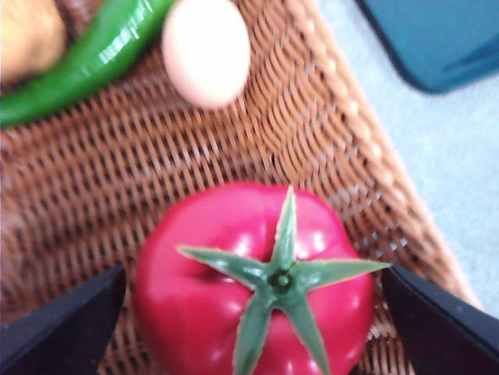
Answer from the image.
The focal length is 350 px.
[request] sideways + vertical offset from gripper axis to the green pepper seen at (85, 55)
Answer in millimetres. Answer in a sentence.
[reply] The in-plane displacement from the gripper axis to the green pepper seen at (85, 55) amounts to 85 mm to the left and 70 mm up.
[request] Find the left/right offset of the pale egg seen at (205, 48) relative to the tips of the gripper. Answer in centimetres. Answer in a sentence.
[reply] The arm's lateral step to align the jaws with the pale egg seen at (205, 48) is 2.4 cm to the left.
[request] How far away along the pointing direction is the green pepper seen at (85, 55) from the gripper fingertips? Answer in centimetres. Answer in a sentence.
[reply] The axial distance from the jaws to the green pepper seen at (85, 55) is 8.2 cm.
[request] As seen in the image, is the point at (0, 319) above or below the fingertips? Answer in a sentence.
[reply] The point at (0, 319) appears below the fingertips in the image.
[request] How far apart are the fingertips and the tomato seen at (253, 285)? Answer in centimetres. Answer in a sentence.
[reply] The gap between the jaw tips and the tomato seen at (253, 285) is about 1.9 cm.
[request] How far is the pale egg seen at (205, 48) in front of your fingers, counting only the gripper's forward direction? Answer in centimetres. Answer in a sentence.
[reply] Looking down the gripper's axis, the fingertips are behind the pale egg seen at (205, 48) by 7.2 cm.
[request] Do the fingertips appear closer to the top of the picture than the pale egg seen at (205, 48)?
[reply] No.
